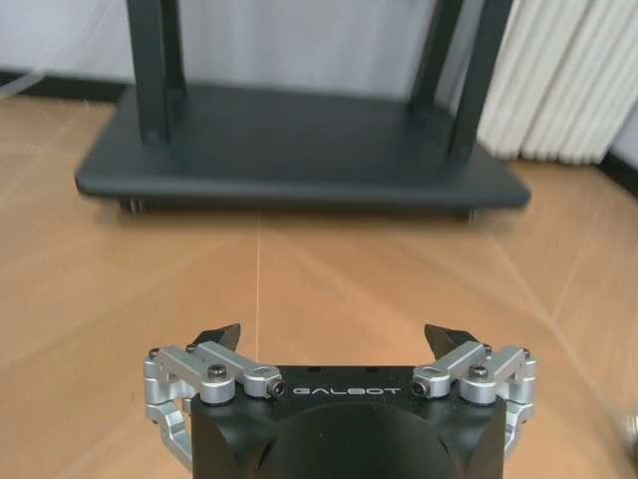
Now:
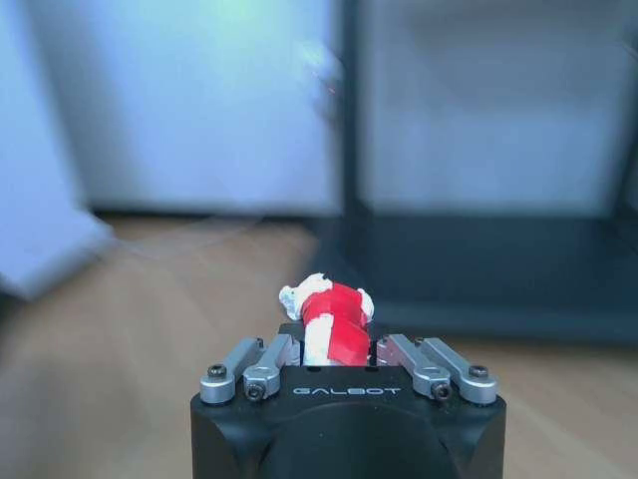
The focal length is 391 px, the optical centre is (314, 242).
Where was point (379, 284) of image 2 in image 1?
[188, 158]
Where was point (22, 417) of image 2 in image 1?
out of view
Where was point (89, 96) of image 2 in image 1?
out of view
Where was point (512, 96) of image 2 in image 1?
out of view
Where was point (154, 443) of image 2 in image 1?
out of view
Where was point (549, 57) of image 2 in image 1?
out of view
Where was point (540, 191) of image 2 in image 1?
[363, 73]
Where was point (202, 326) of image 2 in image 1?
out of view
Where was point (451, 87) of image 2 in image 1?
out of view
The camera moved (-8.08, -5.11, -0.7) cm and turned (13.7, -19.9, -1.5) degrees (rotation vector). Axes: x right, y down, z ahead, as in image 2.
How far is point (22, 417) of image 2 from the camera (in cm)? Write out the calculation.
Same point in image 1: out of view, so can't triangulate
Estimated depth: about 53.7 cm
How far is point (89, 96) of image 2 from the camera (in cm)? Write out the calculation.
Same point in image 1: out of view, so can't triangulate
Estimated depth: about 100.7 cm
